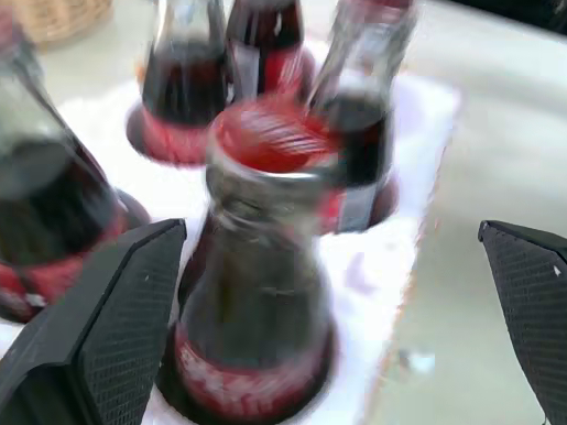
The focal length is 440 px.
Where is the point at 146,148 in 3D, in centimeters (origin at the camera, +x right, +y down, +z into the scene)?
(-6.7, -3.2, 21.4)

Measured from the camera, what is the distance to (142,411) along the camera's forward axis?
0.077 m

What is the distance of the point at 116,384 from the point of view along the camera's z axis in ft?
0.221

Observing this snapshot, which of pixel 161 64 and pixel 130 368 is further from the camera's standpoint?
pixel 161 64

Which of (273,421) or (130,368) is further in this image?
(273,421)

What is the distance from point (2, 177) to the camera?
0.431ft

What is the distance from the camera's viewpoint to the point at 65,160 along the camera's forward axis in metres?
0.140

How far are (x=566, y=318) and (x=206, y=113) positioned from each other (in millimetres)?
163

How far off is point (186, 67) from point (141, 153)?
0.165ft

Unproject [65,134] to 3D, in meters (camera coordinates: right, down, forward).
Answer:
(-0.070, -0.025, 0.140)

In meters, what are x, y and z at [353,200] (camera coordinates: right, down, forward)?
(0.031, -0.005, 0.190)

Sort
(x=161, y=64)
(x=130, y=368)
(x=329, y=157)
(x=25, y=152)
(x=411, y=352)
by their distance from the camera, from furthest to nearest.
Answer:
(x=411, y=352) > (x=161, y=64) > (x=25, y=152) > (x=329, y=157) > (x=130, y=368)

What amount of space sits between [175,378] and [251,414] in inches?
1.09

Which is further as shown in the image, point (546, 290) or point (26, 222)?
point (26, 222)

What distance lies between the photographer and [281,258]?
109 mm

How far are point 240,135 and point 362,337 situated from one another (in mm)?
98

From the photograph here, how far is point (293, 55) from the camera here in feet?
0.852

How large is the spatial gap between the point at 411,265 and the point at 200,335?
9.5 cm

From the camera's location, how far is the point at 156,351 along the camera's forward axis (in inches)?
3.35

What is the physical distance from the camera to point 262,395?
0.137 m

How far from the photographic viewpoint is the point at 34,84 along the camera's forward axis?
120 mm

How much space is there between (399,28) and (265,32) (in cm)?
11.3

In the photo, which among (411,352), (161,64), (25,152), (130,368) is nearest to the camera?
(130,368)
